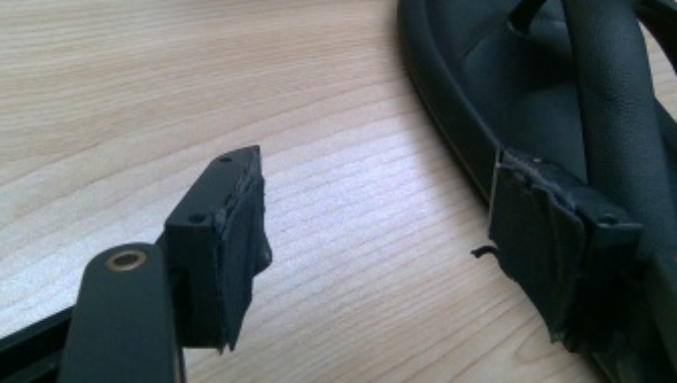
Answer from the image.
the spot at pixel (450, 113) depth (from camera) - 0.182 meters.
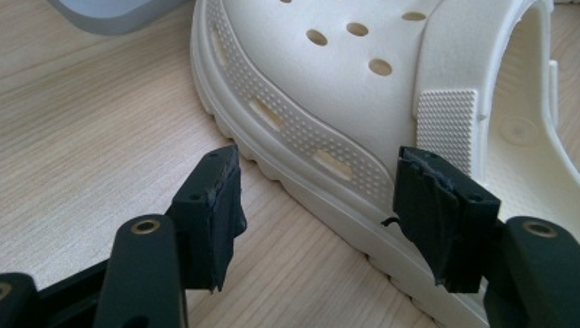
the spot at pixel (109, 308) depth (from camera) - 0.049 meters.
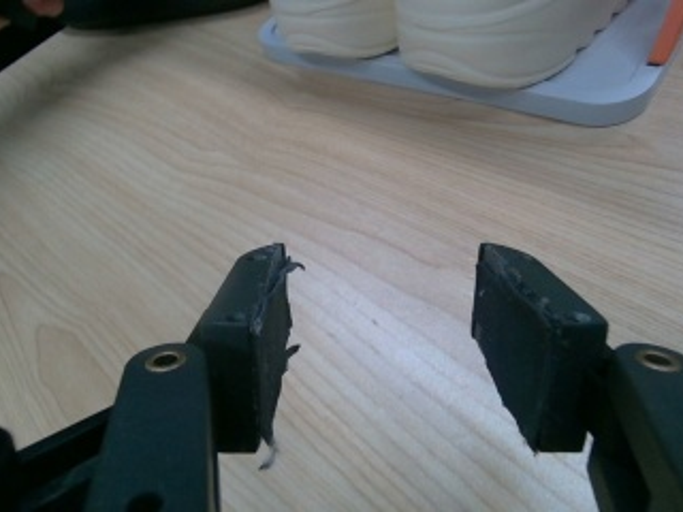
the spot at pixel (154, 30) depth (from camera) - 0.393 meters.
